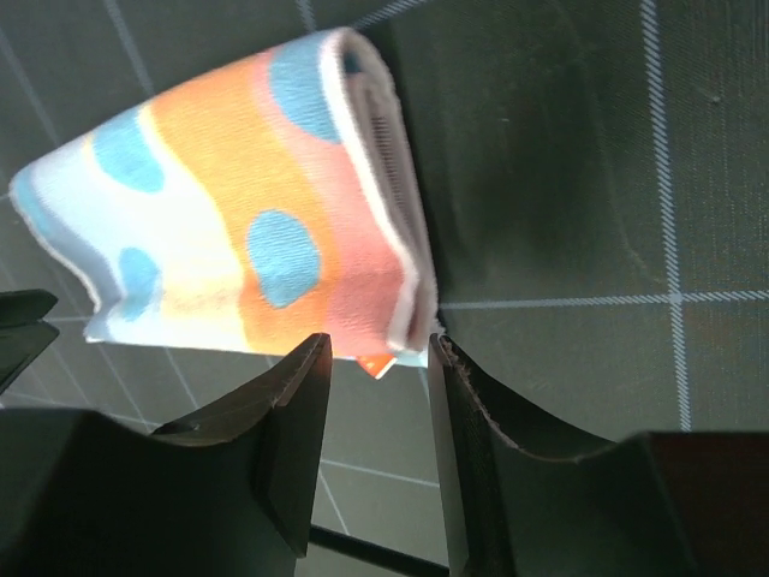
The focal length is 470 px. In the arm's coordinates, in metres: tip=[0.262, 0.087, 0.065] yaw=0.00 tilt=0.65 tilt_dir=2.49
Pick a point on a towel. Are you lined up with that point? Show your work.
Towel: at (242, 213)
Spot straight below the gripper: (417, 308)
Offset right in the picture ≈ -0.089 m
Offset up in the picture ≈ 0.018 m
Picture right, in the arm's axes = (cos(yaw), sin(yaw)) = (cos(0.00), sin(0.00)) = (1.000, 0.000)
Picture up, in the arm's axes = (-sin(yaw), cos(yaw)) = (0.000, 1.000)
Move = offset right × picture right + offset up × picture up = -0.089 × (1.000, 0.000) + 0.018 × (0.000, 1.000) = (-0.089, 0.018) m
Target = tip + move = (0.262, 0.087) + (-0.089, 0.018) = (0.173, 0.105) m
Length of the move = √((-0.089)² + 0.018²) = 0.091 m
Lined up (within 0.02 m)? 0.091 ≥ 0.02, so no
